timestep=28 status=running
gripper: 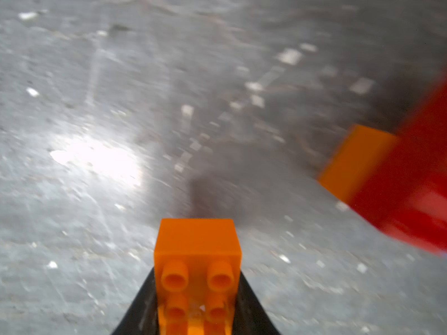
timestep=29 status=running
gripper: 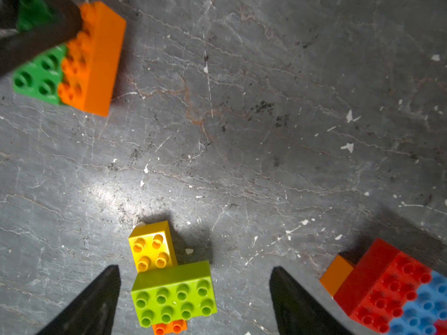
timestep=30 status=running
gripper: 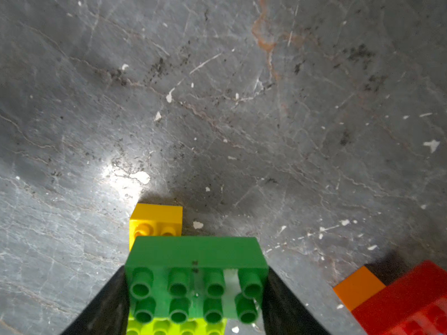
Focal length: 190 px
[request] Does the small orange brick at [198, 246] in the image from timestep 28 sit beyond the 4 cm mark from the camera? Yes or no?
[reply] Yes.
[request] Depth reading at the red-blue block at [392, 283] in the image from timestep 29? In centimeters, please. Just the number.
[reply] 16.4
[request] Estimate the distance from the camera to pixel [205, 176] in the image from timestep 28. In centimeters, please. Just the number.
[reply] 9.9
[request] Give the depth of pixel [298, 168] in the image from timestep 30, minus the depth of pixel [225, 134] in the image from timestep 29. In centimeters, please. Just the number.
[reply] -2.7
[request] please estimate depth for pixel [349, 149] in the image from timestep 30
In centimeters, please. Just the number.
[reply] 13.9
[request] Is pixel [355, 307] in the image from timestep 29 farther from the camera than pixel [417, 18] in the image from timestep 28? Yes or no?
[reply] Yes.
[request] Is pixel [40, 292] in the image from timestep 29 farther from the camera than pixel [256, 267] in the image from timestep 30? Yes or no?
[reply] Yes.
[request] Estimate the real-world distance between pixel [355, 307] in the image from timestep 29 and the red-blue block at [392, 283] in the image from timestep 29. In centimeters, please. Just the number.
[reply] 3.2
